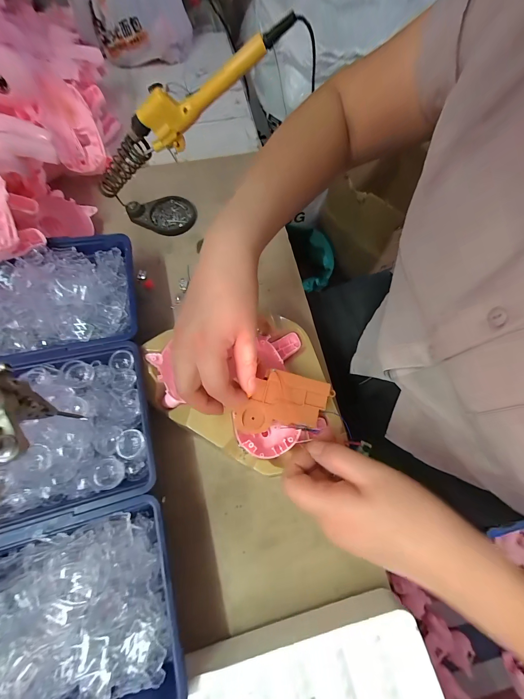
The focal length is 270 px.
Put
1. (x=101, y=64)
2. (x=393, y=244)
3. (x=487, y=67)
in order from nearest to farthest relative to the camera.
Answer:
(x=487, y=67), (x=101, y=64), (x=393, y=244)

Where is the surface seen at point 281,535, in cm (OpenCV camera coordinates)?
(2.0, 18.6, 27.5)

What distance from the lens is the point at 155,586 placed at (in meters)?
0.223

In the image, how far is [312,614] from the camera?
0.774 ft

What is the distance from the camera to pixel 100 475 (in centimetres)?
23.9

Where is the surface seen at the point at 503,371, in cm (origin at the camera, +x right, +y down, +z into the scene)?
(15.1, 1.4, 17.1)

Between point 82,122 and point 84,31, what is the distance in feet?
1.341

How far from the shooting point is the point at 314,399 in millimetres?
253

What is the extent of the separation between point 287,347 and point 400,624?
0.250 meters

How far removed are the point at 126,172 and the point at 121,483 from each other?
1.160 ft

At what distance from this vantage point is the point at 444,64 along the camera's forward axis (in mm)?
192

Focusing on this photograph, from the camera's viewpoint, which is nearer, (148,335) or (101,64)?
(148,335)

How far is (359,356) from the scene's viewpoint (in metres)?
0.370

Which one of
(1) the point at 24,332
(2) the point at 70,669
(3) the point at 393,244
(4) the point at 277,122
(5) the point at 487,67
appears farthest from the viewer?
(3) the point at 393,244

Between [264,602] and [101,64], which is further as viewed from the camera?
[101,64]

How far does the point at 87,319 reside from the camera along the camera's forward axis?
0.280 metres

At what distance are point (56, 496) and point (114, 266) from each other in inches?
9.36

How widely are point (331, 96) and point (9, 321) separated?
0.373 metres

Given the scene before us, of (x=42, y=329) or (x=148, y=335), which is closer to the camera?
(x=42, y=329)

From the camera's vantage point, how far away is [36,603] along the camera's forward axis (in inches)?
7.64

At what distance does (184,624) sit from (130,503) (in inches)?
4.91

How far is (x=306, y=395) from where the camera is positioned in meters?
0.253

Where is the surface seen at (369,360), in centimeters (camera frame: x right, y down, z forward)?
(13.7, 1.5, 34.9)
